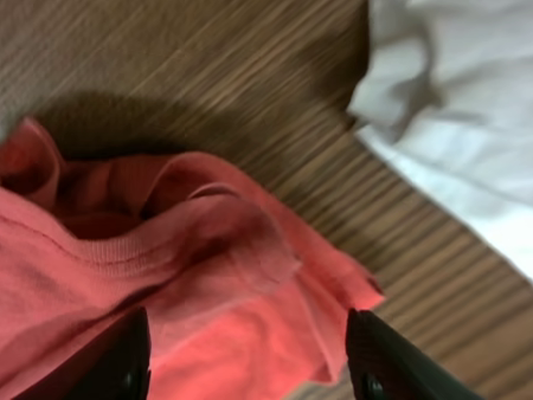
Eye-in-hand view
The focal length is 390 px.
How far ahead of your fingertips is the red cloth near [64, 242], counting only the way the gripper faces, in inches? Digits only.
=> 0.6
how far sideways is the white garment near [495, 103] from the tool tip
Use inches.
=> right by 2.6
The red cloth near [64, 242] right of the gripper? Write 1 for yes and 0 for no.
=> 0
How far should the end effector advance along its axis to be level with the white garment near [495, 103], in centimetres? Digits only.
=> 3.4
